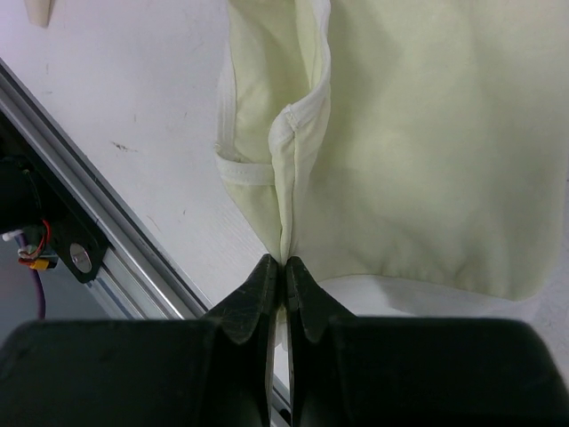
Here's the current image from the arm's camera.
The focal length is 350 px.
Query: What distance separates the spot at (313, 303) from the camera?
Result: about 3.5 in
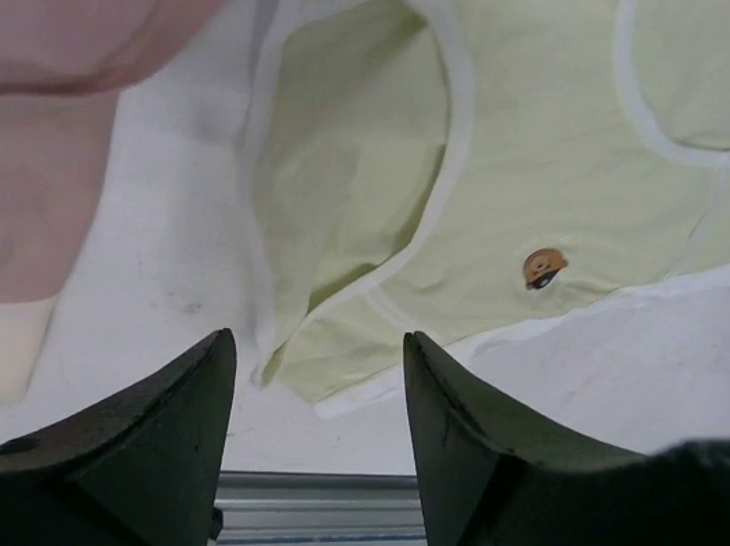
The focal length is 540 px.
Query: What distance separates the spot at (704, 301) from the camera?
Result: about 12.4 in
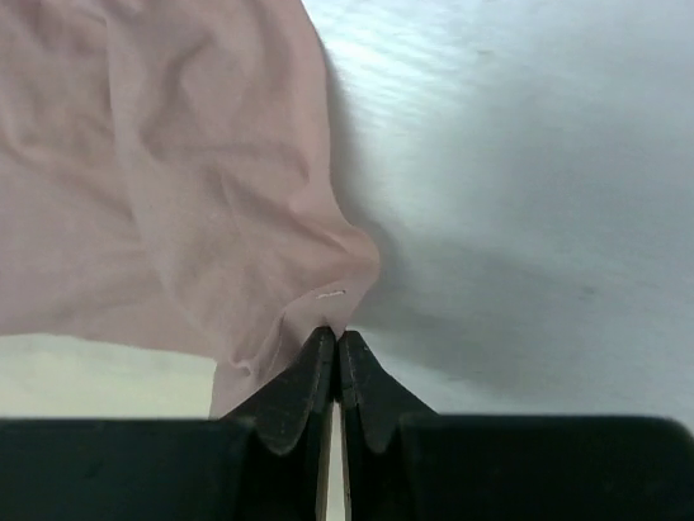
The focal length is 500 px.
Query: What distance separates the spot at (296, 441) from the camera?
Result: about 2.6 in
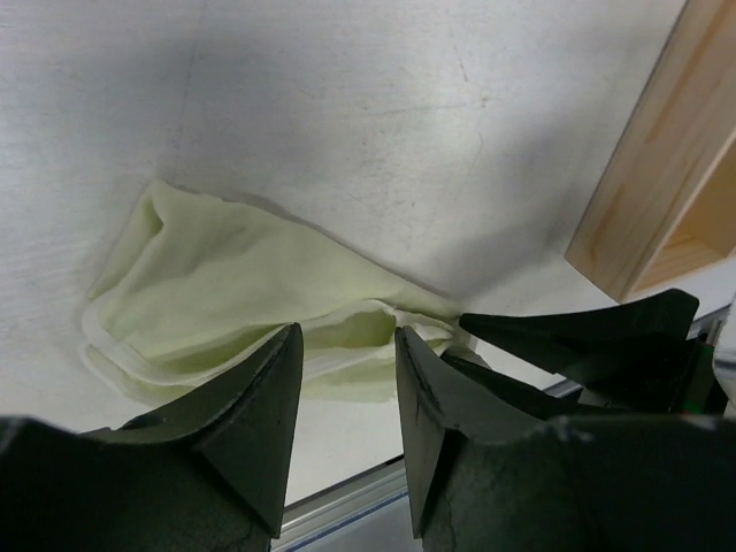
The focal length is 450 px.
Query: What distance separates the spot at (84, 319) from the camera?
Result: about 6.6 in
